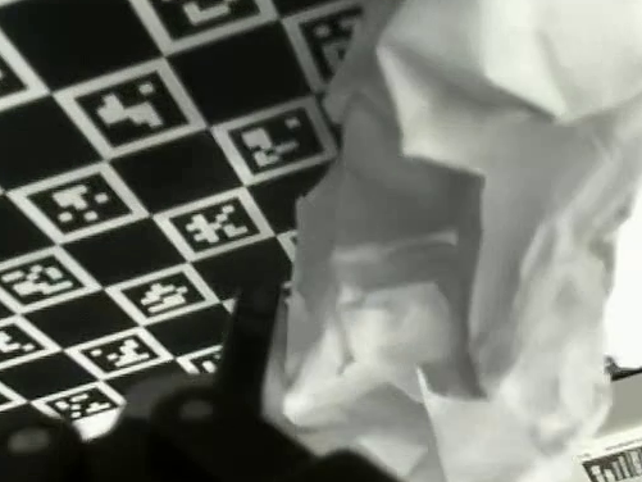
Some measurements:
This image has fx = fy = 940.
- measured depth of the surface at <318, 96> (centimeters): 19
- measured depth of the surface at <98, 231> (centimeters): 22
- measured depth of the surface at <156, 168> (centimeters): 20
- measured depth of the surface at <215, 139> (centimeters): 20
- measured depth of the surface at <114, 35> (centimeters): 17
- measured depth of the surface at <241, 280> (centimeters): 24
